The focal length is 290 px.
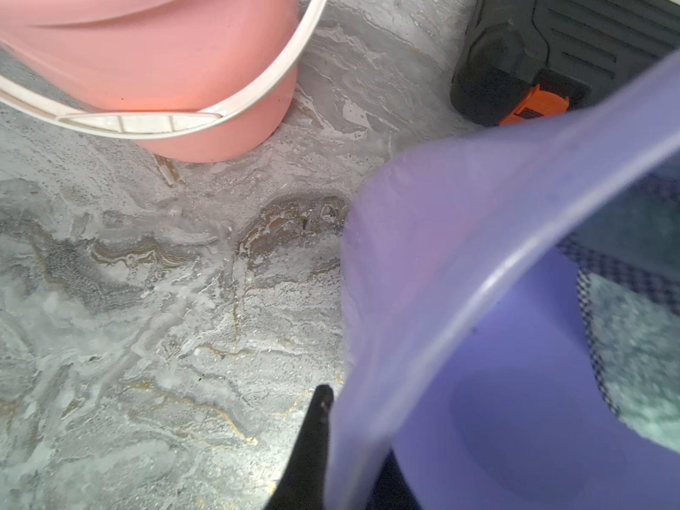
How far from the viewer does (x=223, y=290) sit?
24.4 centimetres

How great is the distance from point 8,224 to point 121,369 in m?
0.15

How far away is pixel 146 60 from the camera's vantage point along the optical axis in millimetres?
128

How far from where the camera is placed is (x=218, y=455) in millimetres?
226

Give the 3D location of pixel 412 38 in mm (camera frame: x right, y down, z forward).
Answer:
(76, -213, 289)

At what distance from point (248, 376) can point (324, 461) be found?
18.6 cm

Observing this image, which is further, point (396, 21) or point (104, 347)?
point (396, 21)

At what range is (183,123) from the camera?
15.8 centimetres

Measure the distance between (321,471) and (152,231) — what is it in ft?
0.81

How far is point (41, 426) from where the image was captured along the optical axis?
8.93 inches

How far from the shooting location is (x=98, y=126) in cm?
15.1

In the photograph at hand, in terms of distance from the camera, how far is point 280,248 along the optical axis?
0.25 meters

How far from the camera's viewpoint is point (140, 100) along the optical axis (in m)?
0.15

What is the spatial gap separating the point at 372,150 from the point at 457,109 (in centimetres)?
9.6

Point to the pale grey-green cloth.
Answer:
[671, 352]

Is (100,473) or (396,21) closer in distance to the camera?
(100,473)

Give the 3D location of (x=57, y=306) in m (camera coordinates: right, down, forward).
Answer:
(-0.231, 0.039, 0.240)
